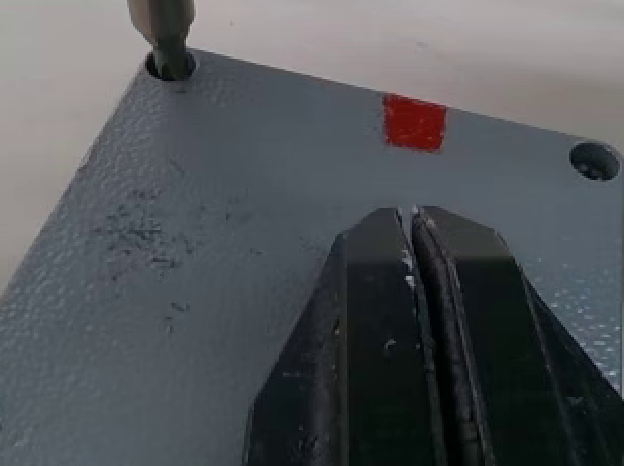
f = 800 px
Of pixel <235, 202> and pixel <578, 63>, which is a longer way from the camera?

Pixel <578, 63>.

Is pixel <388, 285> or pixel <160, 95> the nearer one?

Pixel <388, 285>.

How far into the scene is pixel <618, 226>, counting from the camera?

Roughly 109 millimetres.

How far is pixel <425, 19> from where the picture was taken?

Roughly 217 millimetres.

Tell me how far into the scene pixel <142, 134> sits, measured from the camera.

Roughly 114 millimetres.

